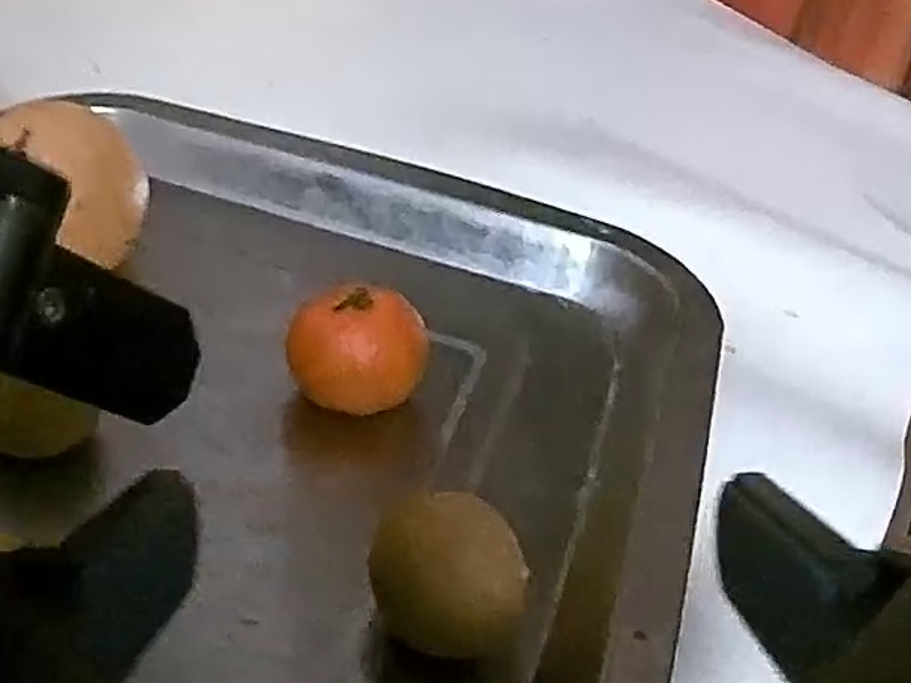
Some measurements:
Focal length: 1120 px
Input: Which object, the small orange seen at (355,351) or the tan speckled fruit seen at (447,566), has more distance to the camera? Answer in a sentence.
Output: When the small orange seen at (355,351) and the tan speckled fruit seen at (447,566) are compared by camera distance, the farther is the small orange.
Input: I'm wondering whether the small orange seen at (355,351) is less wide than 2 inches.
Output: yep
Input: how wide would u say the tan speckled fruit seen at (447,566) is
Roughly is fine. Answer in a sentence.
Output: The real-world width of the tan speckled fruit seen at (447,566) is close to 1 inch.
